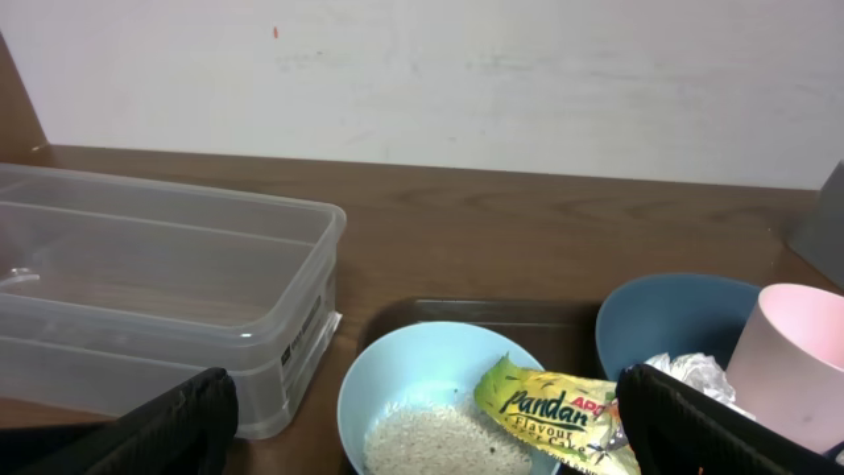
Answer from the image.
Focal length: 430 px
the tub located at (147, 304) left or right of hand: left
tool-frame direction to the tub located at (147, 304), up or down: down
